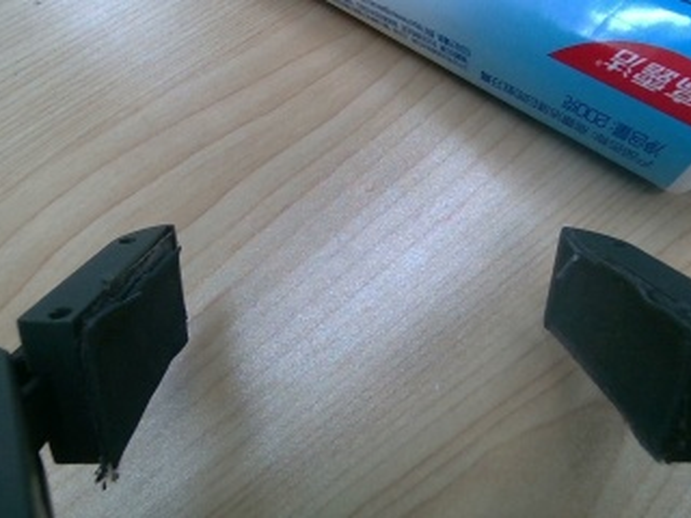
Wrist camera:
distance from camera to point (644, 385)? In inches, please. 2.9 inches
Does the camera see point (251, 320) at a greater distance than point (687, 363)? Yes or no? yes
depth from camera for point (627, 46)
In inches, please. 4.0 inches
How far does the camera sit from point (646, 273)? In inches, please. 3.0 inches
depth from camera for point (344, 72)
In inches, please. 5.6 inches
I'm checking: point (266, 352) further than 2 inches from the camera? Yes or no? yes
